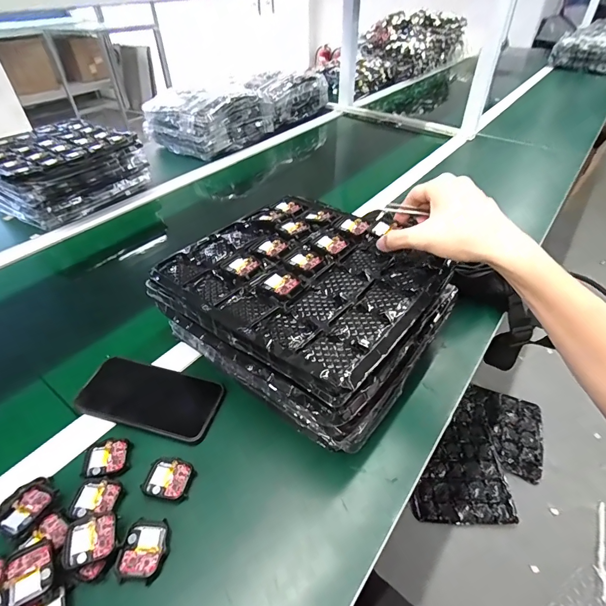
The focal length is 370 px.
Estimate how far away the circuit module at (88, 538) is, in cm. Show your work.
Opposite edges: (114, 514), (64, 569)
Real size: about 6.5 cm
Apparent size = sqrt((114 - 64)^2 + (569 - 514)^2) = 74 px
Depth = focal length * real size / apparent size = 370 * 6.5 / 74 = 32.5 cm
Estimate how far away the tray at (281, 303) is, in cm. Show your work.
Opposite edges: (176, 252), (377, 368)
Real size: about 27.2 cm
Apparent size = sqrt((377 - 176)^2 + (368 - 252)^2) = 232 px
Depth = focal length * real size / apparent size = 370 * 27.2 / 232 = 43.4 cm
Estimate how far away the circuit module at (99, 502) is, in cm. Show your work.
Opposite edges: (71, 503), (123, 492)
Real size: about 5.0 cm
Apparent size = sqrt((123 - 71)^2 + (503 - 492)^2) = 53 px
Depth = focal length * real size / apparent size = 370 * 5.0 / 53 = 34.9 cm
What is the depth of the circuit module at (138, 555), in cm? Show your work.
Opposite edges: (146, 520), (146, 583)
Real size: about 5.5 cm
Apparent size = 583 - 520 = 63 px
Depth = focal length * real size / apparent size = 370 * 5.5 / 63 = 32.3 cm
